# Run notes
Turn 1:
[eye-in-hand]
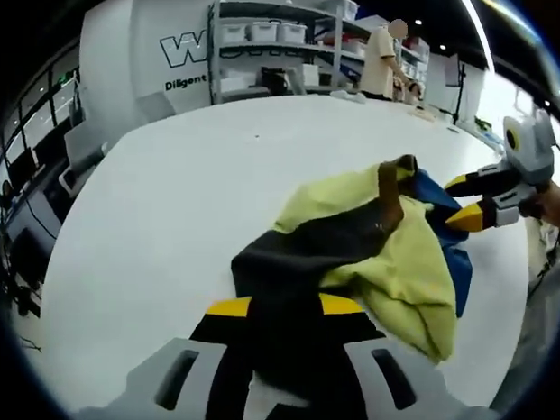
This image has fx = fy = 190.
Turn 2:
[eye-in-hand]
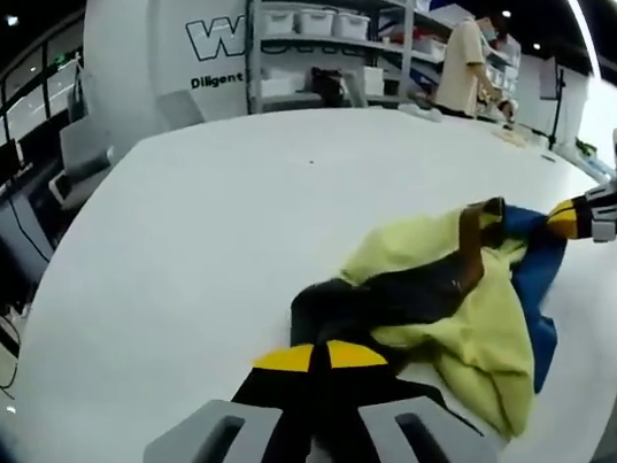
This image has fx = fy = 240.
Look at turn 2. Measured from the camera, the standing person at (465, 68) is 1010 millimeters away.
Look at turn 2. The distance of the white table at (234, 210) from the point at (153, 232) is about 113 millimeters.
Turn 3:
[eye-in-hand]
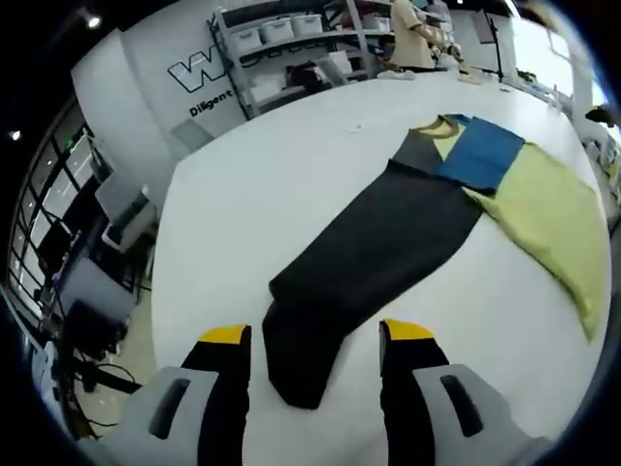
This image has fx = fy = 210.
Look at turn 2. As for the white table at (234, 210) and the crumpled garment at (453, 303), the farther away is the white table.
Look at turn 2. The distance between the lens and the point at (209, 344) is 157 millimeters.
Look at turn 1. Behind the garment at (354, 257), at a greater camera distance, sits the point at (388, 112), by 641 millimeters.
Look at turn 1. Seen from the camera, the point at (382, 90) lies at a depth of 1125 millimeters.
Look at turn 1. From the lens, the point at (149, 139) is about 481 millimeters away.
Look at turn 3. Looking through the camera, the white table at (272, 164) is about 374 millimeters away.
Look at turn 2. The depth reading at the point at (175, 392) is 122 millimeters.
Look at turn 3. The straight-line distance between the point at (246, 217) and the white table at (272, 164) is 147 millimeters.
